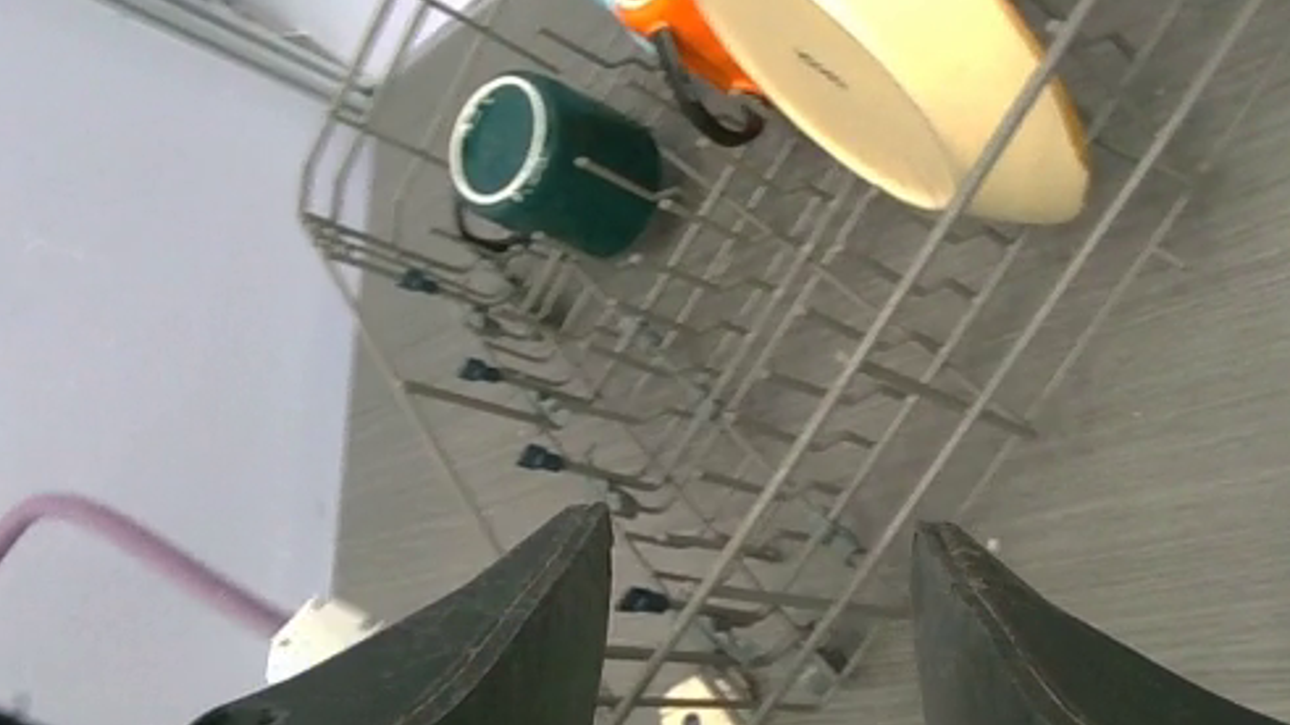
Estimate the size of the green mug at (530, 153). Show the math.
Real size ≈ 11.5 cm
Edge pixels: (458, 117), (653, 214)
Size in pixels = √((653 - 458)² + (214 - 117)²) = 218 px
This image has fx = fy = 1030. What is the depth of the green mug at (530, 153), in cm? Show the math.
Distance from the camera = focal length · real size / size in pixels = 1030 · 11.5 / 218 = 54.3 cm
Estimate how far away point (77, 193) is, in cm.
79.0
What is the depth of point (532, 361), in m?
0.655
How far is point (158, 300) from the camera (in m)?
0.820
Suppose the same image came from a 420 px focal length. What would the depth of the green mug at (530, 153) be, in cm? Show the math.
Distance from the camera = focal length · real size / size in pixels = 420 · 11.5 / 218 = 22.2 cm
